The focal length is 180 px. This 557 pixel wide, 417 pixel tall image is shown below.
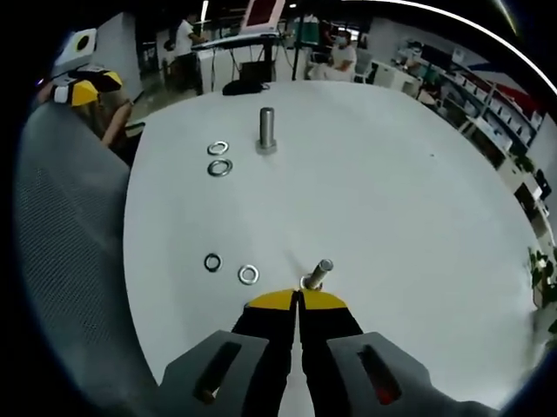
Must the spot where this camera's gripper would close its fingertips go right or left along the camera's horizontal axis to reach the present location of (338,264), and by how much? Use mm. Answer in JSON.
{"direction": "right", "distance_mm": 35}

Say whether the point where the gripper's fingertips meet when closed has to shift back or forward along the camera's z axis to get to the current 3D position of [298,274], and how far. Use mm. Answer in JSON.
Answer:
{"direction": "forward", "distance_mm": 37}

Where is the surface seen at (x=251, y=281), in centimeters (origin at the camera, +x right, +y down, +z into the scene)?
(-3.6, 6.7, 15.6)

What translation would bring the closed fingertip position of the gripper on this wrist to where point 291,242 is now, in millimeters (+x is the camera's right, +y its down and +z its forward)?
(-10, -20, 56)

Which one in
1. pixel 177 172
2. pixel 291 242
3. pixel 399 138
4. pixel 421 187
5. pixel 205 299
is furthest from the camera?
pixel 399 138

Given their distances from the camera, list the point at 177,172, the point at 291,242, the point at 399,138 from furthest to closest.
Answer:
the point at 399,138 > the point at 177,172 > the point at 291,242

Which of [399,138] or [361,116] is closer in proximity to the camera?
[399,138]

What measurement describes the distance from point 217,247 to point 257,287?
58 mm

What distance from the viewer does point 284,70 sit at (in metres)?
1.661

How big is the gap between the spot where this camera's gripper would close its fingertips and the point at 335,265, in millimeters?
55

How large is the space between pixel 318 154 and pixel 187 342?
0.294m

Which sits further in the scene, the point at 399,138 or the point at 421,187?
the point at 399,138

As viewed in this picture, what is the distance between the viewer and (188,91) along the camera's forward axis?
2388 millimetres

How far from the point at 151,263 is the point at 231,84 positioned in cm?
48.1

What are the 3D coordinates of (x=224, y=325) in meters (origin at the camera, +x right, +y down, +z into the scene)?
(-0.057, 0.102, 0.129)

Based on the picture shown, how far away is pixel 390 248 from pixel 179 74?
4.296 metres

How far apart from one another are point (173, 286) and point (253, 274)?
0.274 feet

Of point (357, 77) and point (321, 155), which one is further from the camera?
point (357, 77)

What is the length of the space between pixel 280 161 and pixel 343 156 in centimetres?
10.1

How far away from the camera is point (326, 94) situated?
46.9cm

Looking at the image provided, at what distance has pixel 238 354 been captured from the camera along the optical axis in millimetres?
45

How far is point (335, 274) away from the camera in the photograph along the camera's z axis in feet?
0.547

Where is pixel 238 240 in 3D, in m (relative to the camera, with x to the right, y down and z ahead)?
(-0.054, 0.033, 0.180)

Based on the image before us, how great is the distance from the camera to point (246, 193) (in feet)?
0.712

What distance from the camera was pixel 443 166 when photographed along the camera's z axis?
0.320 meters

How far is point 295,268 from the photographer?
6.61 inches

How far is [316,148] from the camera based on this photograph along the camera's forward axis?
28.2 centimetres
